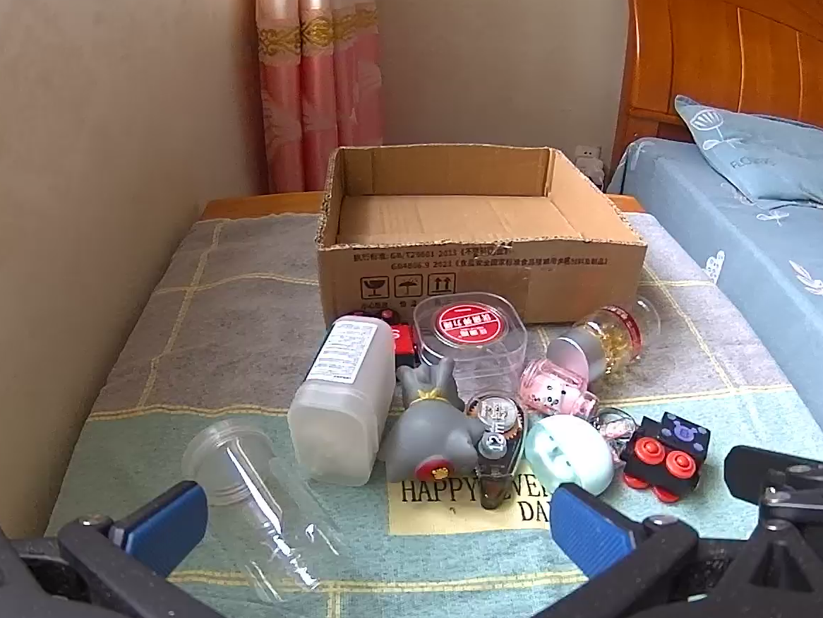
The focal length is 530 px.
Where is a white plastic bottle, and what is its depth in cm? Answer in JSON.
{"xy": [346, 400], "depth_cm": 26.7}
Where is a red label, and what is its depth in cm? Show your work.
Pixel: (470, 333)
Edge pixels: (435, 324), (505, 324)
Apparent size = 505 - 435 = 70 px
Real size ≈ 4.8 cm
Depth = focal length · real size / apparent size = 530 · 4.8 / 70 = 36.3 cm
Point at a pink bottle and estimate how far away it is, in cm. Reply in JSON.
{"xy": [558, 385], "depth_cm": 32.1}
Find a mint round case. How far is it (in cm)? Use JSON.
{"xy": [569, 453], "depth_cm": 28.6}
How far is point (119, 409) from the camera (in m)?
0.351
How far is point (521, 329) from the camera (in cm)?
34.7
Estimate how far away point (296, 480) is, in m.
0.304
